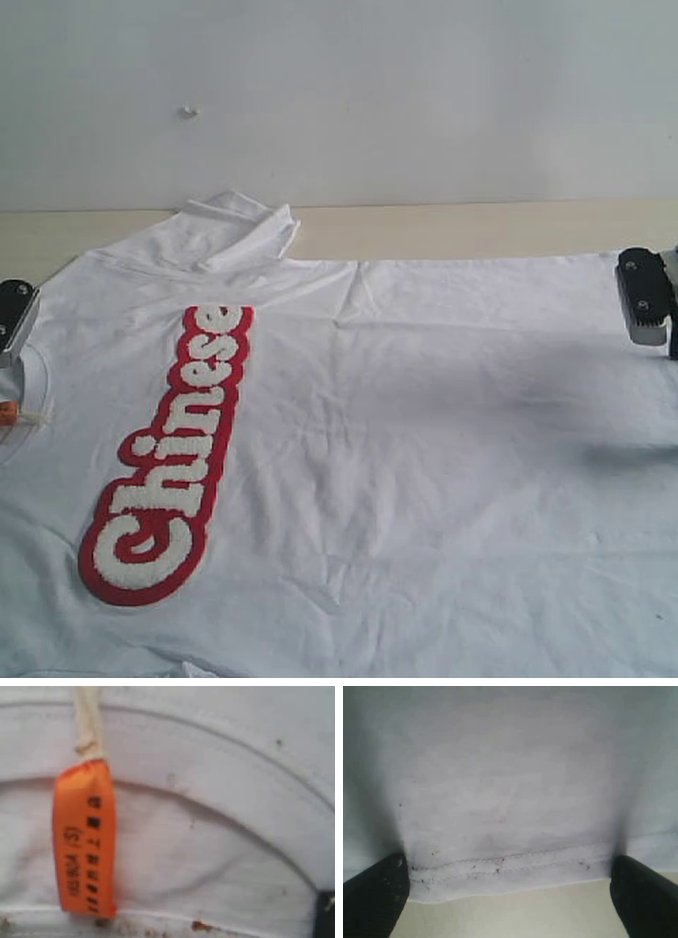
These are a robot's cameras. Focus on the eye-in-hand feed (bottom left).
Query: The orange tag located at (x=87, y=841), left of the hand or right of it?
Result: Left.
